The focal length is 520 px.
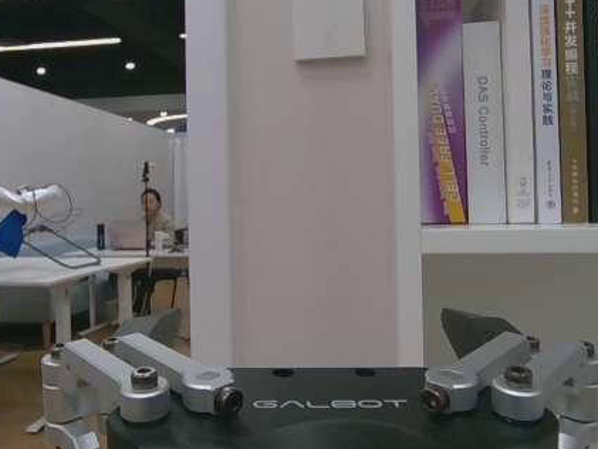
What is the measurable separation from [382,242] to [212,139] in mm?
255

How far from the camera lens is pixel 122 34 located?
5.70 meters

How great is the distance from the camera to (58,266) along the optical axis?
3.03m

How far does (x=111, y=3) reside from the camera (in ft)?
18.37

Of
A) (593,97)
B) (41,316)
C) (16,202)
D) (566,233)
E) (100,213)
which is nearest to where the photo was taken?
(566,233)

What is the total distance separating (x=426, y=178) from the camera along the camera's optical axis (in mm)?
469

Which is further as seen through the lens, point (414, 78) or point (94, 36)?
point (94, 36)

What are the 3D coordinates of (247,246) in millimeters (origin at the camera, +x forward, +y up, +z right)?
(679, -27, -69)

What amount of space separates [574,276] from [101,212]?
5.35 meters

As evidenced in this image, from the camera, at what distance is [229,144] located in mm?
670

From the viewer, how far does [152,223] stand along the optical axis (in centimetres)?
416.6

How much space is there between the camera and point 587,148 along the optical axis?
45.3 cm

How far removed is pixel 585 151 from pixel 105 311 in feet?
15.24

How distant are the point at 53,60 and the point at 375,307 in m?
6.33

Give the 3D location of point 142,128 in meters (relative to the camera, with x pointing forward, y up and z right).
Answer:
(5.788, 1.117, -1.822)

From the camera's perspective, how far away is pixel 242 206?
0.68 m

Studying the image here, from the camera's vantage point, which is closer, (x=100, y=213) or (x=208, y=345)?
(x=208, y=345)

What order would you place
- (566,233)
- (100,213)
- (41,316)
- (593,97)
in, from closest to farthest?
(566,233)
(593,97)
(41,316)
(100,213)

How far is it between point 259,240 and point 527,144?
34.9 centimetres

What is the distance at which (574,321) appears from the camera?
25.56 inches

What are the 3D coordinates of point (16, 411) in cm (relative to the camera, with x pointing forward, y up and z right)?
(274.3, -99.5, -151.4)

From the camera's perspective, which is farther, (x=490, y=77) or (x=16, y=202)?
(x=16, y=202)

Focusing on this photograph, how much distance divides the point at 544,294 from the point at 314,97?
0.37 meters
